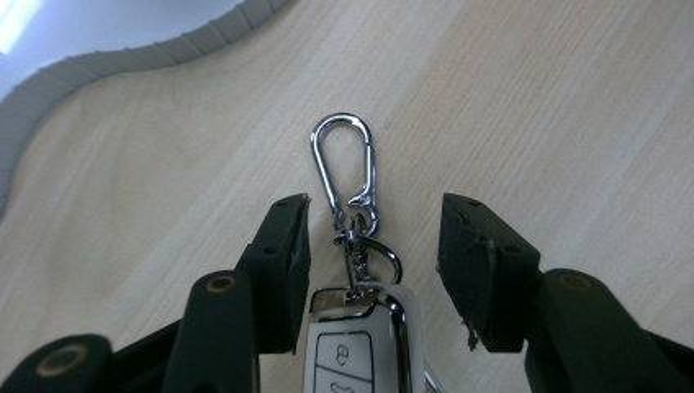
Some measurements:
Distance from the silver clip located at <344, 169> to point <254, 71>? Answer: Best guess: 5.0 cm.
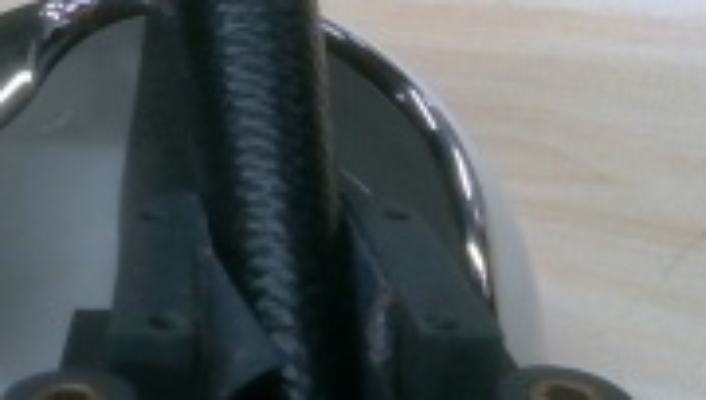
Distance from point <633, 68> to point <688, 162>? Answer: Best guess: 3.2 cm.
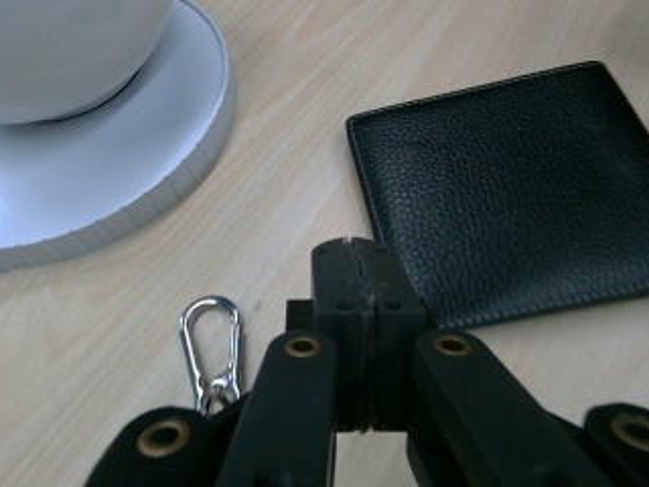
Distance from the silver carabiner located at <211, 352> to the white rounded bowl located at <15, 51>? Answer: Best guess: 11.4 cm.
